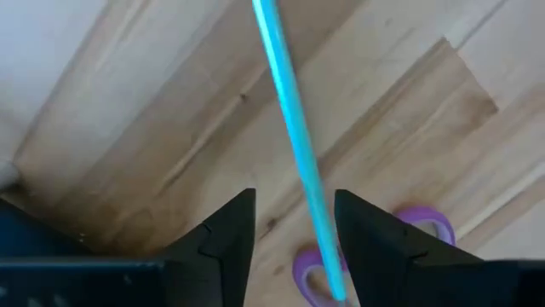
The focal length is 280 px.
From the jaws, how far left or right is the thin teal pen seen at (269, 24), in cm?

1.2 cm left.

Please tell me the depth of the thin teal pen seen at (269, 24) as seen from the camera.
[A] 9.6 cm [B] 4.4 cm

[A] 9.6 cm

